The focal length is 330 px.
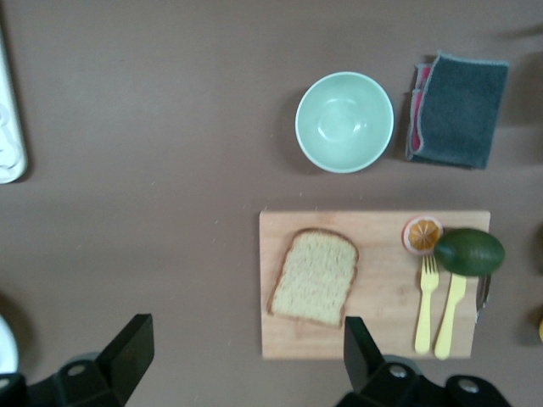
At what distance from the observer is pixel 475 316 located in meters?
0.50

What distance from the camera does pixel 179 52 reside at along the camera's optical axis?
0.44 metres

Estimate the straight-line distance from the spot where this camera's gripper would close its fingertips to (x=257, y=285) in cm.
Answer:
35.0

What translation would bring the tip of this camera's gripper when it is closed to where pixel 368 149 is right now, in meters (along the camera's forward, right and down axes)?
(0.259, 0.133, -0.131)

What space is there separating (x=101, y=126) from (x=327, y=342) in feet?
1.53

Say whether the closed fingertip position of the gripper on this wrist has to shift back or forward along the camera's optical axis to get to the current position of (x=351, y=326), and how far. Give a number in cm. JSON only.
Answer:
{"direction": "back", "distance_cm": 2.8}

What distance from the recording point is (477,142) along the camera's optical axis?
436mm

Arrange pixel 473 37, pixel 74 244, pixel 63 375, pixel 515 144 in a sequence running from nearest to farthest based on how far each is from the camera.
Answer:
pixel 63 375 < pixel 473 37 < pixel 515 144 < pixel 74 244

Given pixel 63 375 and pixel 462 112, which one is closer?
pixel 63 375

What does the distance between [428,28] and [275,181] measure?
285 mm

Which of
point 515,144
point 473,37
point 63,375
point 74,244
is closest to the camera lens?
point 63,375

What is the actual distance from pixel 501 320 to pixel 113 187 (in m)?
0.63

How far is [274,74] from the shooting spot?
1.449 feet

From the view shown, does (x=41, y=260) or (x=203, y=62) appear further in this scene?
(x=41, y=260)

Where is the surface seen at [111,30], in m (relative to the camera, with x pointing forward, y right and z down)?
(0.433, -0.216, -0.232)

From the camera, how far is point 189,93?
0.45m

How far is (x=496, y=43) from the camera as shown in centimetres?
42.9

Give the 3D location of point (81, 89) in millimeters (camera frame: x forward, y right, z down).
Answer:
(450, -265, -160)

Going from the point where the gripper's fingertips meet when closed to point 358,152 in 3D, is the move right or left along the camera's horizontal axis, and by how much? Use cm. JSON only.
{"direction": "right", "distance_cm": 12.2}

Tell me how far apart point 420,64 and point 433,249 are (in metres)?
0.26

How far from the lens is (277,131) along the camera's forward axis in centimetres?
45.8

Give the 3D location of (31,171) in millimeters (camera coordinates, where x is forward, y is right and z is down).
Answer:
(475, -353, -49)

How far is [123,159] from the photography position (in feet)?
1.54

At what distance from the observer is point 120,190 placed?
0.48m

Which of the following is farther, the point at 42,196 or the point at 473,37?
the point at 42,196

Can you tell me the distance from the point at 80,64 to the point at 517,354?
791 millimetres

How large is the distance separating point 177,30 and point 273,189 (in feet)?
0.82
